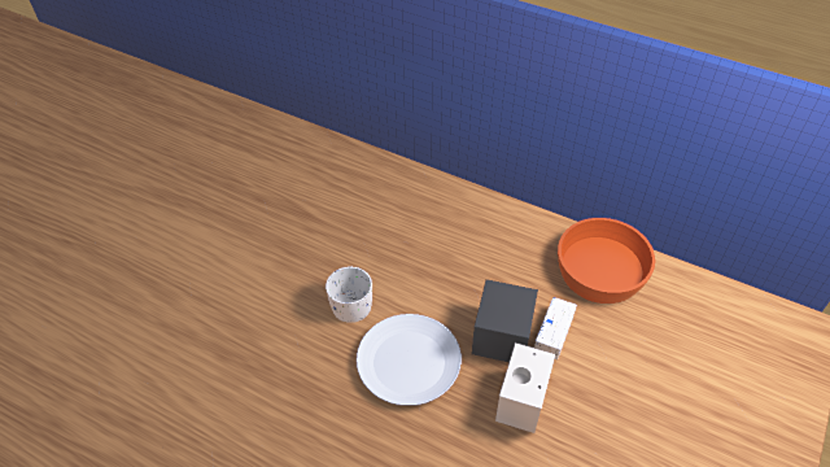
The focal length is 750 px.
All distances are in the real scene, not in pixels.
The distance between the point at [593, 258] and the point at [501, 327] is 0.241 m.
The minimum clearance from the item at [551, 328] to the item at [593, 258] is 0.029 m.
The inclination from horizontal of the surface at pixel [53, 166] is 0°.
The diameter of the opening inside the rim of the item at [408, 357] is 0.143 m.
